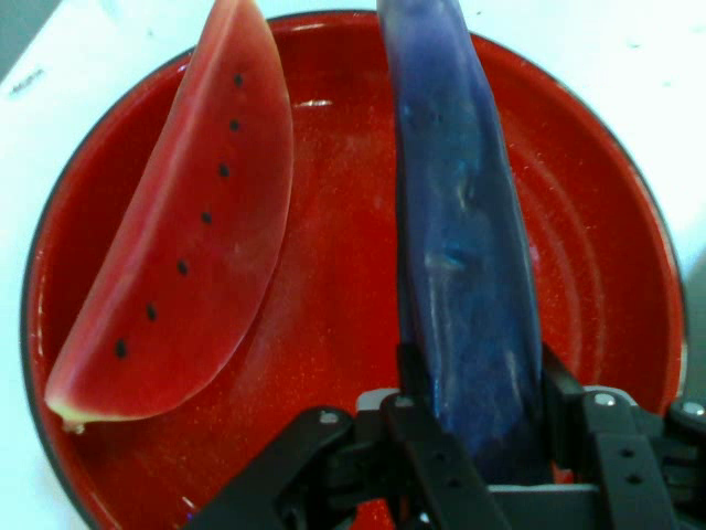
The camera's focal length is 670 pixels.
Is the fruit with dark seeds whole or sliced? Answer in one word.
Sliced
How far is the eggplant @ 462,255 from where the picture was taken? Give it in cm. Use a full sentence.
From the viewpoint of this photo, the eggplant @ 462,255 is 15.9 cm away.
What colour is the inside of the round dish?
Bright red
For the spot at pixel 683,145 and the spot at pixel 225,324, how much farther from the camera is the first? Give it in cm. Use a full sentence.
The camera's distance to the spot at pixel 683,145 is greater than its distance to the spot at pixel 225,324 by 6.6 cm.
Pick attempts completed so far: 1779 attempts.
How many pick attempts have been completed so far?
So far, 1779 pick attempts have been completed.
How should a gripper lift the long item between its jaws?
Close the jaws gently around its sides and lift it slowly so it doesn't slip or get squashed.
